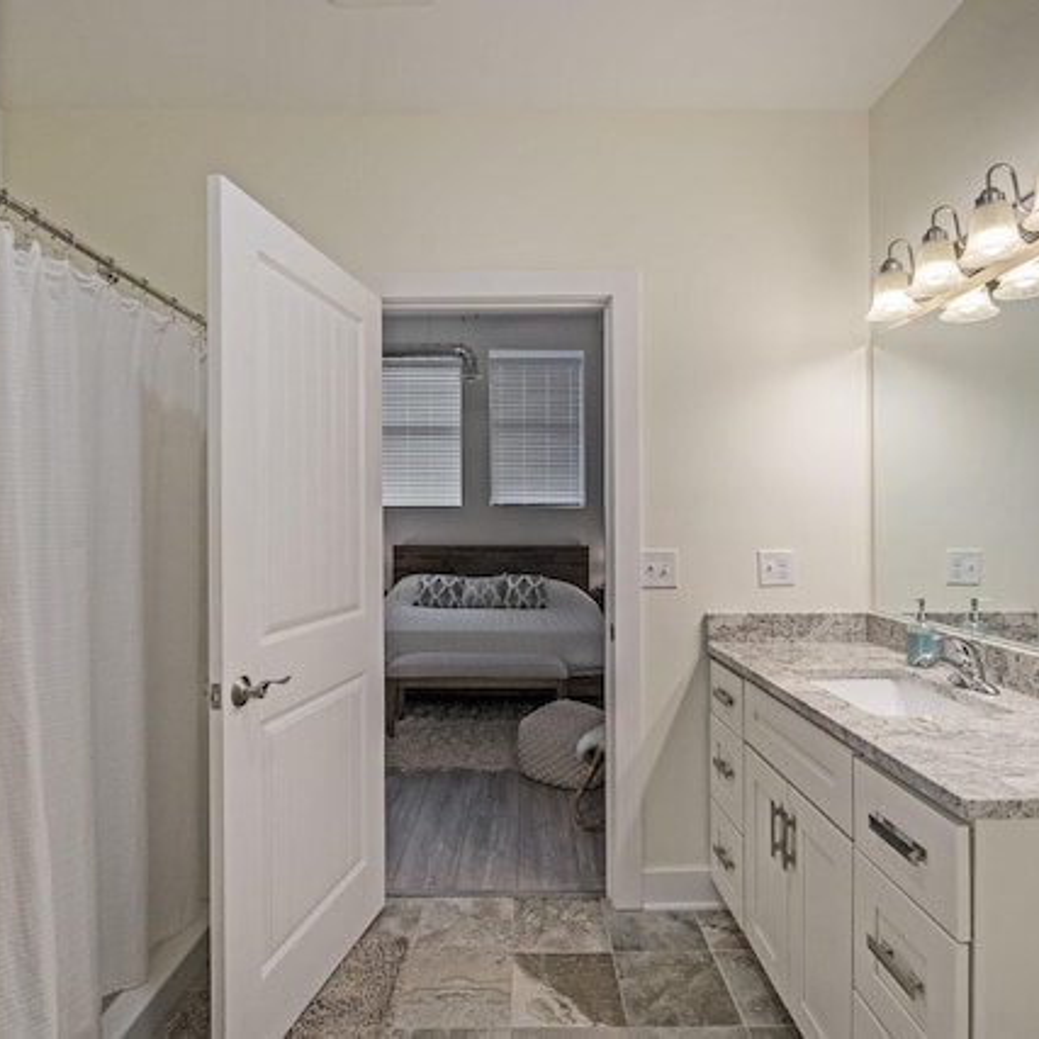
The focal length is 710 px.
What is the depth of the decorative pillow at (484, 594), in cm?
493.4
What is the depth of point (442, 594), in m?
4.953
